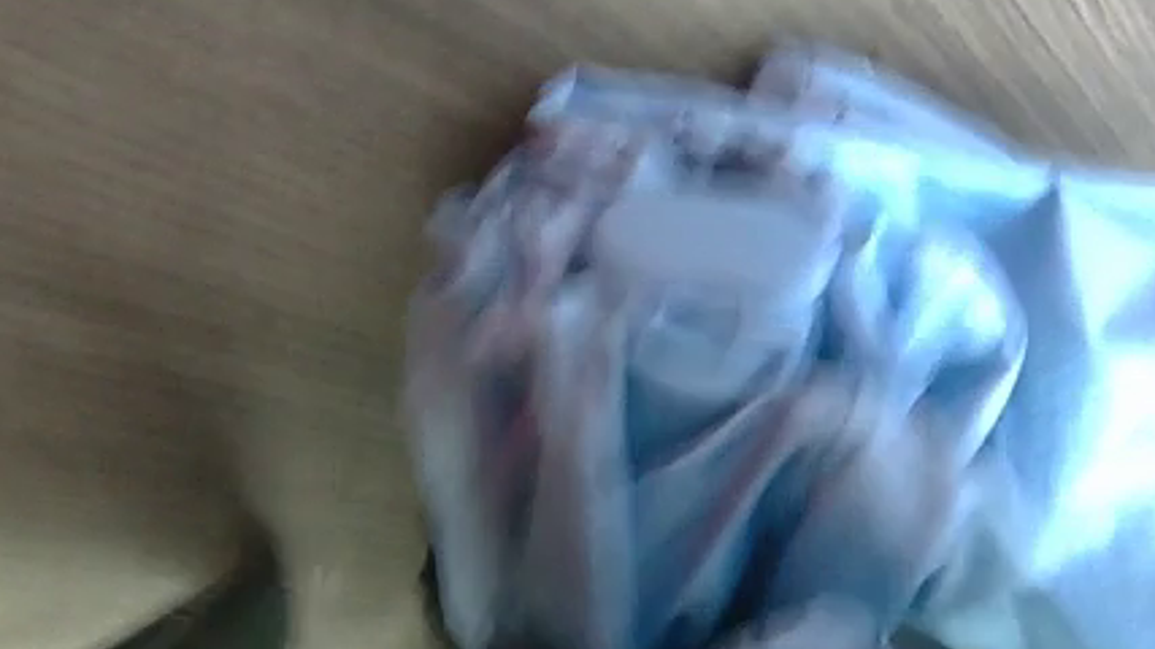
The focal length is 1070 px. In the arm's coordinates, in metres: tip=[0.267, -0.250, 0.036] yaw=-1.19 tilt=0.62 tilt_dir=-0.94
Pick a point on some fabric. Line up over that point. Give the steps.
Fabric: at (796, 369)
Spot straight below the gripper: (444, 497)
Error right in the picture ≈ 0.017 m
Error up in the picture ≈ 0.047 m
Picture right, in the arm's axes = (cos(yaw), sin(yaw)) = (cos(-1.19), sin(-1.19)) = (0.372, -0.928)
Picture up, in the arm's axes = (-sin(yaw), cos(yaw)) = (0.928, 0.372)
Move = error right × picture right + error up × picture up = 0.017 × (0.372, -0.928) + 0.047 × (0.928, 0.372) = (0.050, 0.002) m
Target = tip + move = (0.267, -0.250) + (0.050, 0.002) = (0.317, -0.248) m
Distance to move = √(0.050² + 0.002²) = 0.050 m
Lined up to begin with (within 0.02 m)? 0.050 ≥ 0.02, so no
